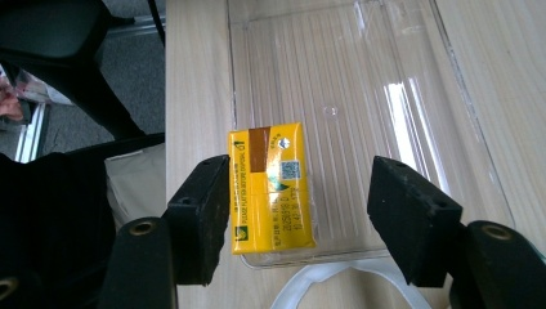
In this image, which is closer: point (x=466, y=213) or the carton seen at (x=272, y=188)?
The carton seen at (x=272, y=188) is nearer the lens.

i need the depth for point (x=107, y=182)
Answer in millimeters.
372 mm from the camera.

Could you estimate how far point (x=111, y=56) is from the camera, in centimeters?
Depth: 112.0 cm.

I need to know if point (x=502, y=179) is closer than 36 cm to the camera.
Yes

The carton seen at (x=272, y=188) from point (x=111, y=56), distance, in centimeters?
They're about 124.9 cm apart.

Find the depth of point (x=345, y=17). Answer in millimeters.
Close to 303 mm.

